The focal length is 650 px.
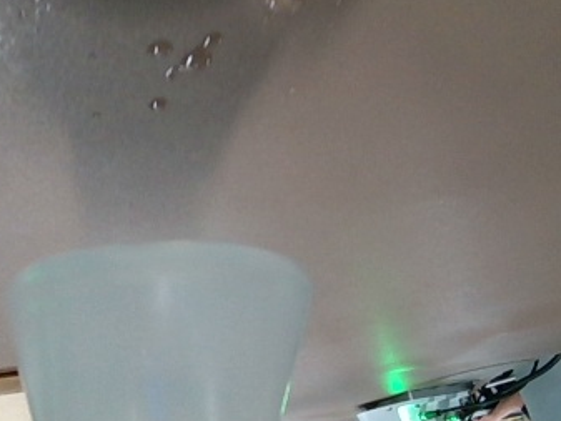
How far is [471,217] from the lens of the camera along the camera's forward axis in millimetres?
367

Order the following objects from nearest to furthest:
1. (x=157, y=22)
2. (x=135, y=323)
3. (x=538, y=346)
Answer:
(x=135, y=323), (x=157, y=22), (x=538, y=346)

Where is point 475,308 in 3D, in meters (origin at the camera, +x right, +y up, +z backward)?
(0.180, -0.092, -0.612)

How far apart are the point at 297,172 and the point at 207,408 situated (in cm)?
15.7

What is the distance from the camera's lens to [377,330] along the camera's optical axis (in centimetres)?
60.7

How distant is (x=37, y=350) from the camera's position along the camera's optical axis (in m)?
0.124

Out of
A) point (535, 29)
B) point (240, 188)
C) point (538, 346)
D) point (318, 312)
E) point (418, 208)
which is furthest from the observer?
point (538, 346)

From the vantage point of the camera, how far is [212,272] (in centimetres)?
12.5

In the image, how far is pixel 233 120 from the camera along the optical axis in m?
0.220

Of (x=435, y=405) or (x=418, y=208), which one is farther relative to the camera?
(x=435, y=405)

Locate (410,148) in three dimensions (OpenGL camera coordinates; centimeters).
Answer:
(5.2, 2.4, -27.0)

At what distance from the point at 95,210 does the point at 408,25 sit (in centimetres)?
13.7

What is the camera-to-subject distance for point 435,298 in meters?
0.536

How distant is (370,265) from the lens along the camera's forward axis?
40.9 cm

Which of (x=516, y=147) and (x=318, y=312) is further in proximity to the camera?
(x=318, y=312)

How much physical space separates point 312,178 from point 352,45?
85 millimetres

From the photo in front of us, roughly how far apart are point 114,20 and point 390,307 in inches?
15.99

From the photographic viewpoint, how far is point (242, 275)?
0.418 ft

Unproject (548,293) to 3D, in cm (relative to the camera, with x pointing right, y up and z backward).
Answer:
(24.9, -7.9, -62.2)

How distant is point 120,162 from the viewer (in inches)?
8.94

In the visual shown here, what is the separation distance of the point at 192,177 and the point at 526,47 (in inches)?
4.87

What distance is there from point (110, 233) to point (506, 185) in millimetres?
195

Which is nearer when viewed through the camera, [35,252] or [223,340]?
[223,340]
